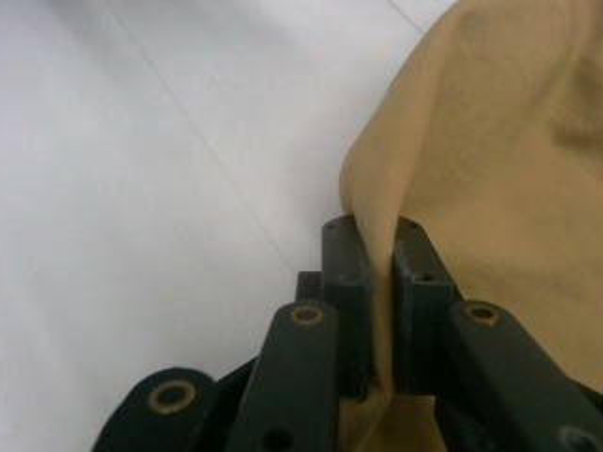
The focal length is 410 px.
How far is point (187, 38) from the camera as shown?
16.6 cm

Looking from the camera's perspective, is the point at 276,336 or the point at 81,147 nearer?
the point at 276,336

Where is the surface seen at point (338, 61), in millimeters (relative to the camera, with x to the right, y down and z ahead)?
(14, -62, 154)

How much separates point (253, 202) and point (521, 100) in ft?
0.294

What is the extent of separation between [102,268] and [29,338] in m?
0.030

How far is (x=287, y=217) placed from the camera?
13.7 centimetres

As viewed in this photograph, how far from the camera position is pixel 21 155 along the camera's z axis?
157 mm

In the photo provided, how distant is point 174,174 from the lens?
14.7 cm

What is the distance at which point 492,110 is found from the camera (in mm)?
115

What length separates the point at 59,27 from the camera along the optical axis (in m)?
0.176

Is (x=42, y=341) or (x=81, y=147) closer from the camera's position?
(x=42, y=341)

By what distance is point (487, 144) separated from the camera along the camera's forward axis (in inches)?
4.57

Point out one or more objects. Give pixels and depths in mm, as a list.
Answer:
- tan cloth (575, 142): 119 mm

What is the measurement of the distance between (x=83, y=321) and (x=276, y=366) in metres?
0.100

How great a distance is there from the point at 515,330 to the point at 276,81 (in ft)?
0.404

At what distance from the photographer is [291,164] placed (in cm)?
14.3

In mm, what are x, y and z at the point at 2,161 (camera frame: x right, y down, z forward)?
(-109, -24, 158)

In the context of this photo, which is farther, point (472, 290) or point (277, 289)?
point (277, 289)
